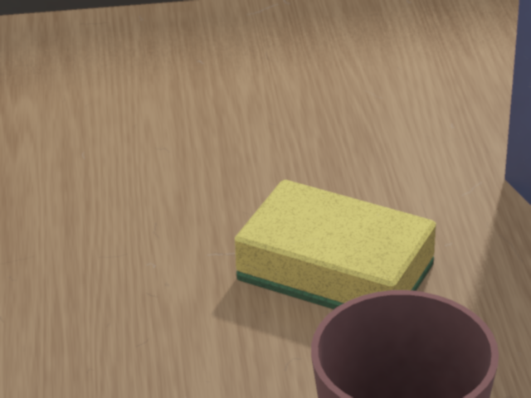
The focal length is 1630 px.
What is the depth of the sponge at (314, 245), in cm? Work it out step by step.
Physical size ≈ 10.2 cm
Edge pixels: (244, 226), (425, 276)
Size in the image = √((425 − 244)² + (276 − 226)²) = 188 px
Distance = focal length × physical size ÷ size in the image = 1630 × 10.2 ÷ 188 = 88.4 cm
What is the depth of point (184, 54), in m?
1.087
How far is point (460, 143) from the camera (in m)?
0.997
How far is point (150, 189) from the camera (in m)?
0.966
